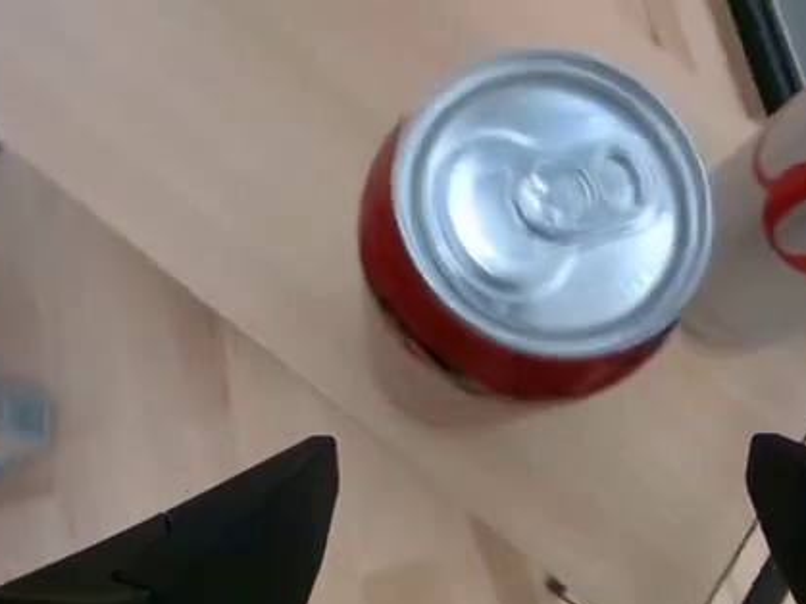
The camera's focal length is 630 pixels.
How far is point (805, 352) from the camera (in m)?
0.248
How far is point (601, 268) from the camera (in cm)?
12.6
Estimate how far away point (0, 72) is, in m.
0.211
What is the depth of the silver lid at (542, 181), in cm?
11.9
